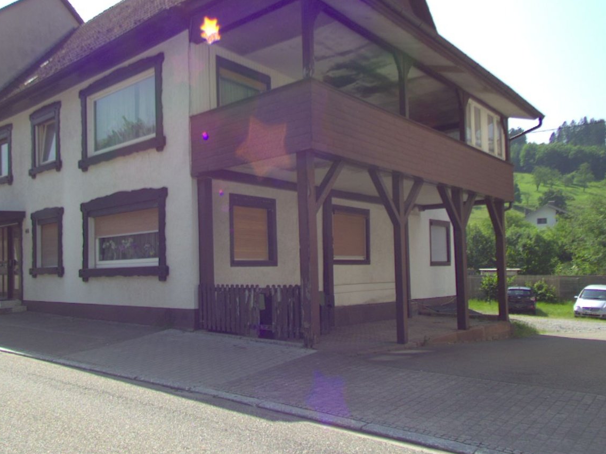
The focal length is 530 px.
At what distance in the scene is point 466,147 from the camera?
1331 cm

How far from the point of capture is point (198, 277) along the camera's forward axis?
9.75 m

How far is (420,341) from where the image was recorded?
36.7 ft

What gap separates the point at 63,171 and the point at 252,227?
5174mm

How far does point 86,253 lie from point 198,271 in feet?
12.0

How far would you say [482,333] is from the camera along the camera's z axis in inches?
541

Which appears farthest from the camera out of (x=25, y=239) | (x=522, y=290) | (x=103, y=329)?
(x=522, y=290)

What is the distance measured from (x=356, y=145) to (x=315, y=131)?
3.99ft

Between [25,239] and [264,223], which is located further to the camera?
[25,239]

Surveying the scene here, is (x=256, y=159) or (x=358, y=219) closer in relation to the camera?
(x=256, y=159)

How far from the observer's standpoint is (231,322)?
9319mm

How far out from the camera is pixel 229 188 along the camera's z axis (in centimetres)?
1063

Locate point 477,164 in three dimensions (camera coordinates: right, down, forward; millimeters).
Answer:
(4275, -1484, 13963)

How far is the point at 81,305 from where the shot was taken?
470 inches

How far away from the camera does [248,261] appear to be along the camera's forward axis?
11.1 meters

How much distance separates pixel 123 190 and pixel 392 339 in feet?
21.3

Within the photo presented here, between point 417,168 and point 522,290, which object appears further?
point 522,290

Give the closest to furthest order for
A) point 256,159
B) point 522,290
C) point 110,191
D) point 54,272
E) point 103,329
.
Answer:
point 256,159 → point 103,329 → point 110,191 → point 54,272 → point 522,290

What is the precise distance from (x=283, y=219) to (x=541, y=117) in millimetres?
8601

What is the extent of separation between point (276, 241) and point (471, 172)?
5.20 m

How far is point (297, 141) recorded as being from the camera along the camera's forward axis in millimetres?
8312

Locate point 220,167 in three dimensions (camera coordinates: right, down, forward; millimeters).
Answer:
(-1467, -1024, 9360)

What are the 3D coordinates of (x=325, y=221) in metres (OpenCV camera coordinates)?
(0.51, -0.13, 13.16)
